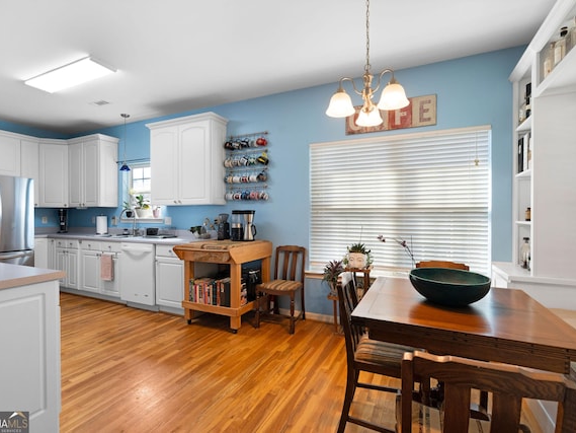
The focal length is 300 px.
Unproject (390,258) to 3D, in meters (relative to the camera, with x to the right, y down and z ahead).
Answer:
(1.08, 0.44, 3.12)

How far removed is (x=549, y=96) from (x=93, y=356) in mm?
4047

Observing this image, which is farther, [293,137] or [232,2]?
[293,137]

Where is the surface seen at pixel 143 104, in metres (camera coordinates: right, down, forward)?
(-1.94, -1.49, 3.99)

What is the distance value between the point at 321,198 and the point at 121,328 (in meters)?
2.60

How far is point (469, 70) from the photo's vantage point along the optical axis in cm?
277

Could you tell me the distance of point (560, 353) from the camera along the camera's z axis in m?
1.02

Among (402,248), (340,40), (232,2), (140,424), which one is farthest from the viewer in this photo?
(402,248)

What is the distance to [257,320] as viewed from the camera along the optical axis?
3158mm

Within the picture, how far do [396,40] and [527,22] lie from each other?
0.95m

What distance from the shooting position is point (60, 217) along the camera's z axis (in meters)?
5.24

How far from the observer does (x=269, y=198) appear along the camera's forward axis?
12.0ft

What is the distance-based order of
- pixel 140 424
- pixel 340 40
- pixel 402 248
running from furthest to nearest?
pixel 402 248
pixel 340 40
pixel 140 424

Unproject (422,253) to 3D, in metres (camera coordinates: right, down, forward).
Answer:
(1.36, 0.37, 3.00)

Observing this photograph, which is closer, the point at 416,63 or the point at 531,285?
the point at 531,285

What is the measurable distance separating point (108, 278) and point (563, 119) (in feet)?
16.3

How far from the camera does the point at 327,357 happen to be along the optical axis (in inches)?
99.8

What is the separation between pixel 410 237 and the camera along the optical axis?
10.0 feet

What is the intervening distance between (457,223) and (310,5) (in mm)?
2279

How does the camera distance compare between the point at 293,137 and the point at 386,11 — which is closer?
the point at 386,11

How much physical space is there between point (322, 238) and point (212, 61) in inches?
85.2

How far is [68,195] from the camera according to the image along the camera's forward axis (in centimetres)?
494

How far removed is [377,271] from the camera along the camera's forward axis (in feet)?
10.3
